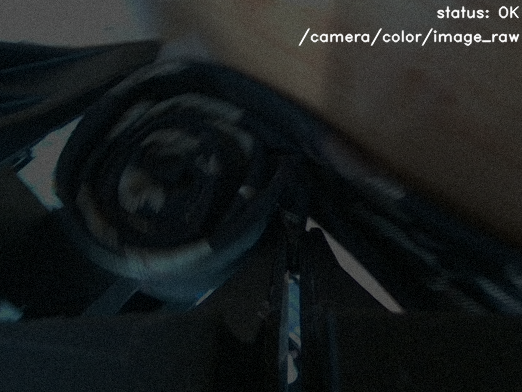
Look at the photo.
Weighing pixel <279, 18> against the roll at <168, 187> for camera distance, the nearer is pixel <279, 18>.
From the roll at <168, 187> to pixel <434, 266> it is 71 millimetres.
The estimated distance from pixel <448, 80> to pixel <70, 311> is 160 millimetres.
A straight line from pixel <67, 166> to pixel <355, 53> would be 90 millimetres long.
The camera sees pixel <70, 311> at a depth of 180 millimetres.
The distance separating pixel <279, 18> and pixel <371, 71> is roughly 23 millimetres.
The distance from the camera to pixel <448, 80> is 68 millimetres.
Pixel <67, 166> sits 134 millimetres from the camera.
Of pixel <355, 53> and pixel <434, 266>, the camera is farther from pixel <434, 266>.
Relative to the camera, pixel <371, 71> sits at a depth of 81 millimetres.
